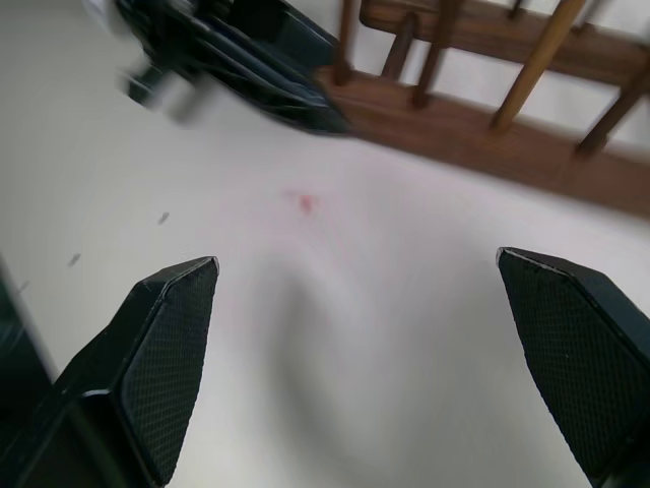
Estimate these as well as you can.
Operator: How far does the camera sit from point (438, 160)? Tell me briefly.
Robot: About 19.6 cm from the camera.
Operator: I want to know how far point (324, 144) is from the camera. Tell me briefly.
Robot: Roughly 19.6 cm.
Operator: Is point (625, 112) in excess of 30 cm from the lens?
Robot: no
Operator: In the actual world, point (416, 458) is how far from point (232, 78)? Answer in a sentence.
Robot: I'd say 16.0 cm.
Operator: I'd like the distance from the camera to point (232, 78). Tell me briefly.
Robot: Looks like 16.9 cm.
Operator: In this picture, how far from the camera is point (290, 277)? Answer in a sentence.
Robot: I'd estimate 16.2 cm.
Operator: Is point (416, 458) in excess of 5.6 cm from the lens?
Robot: yes
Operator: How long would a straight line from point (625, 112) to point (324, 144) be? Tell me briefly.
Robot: ~12.3 cm
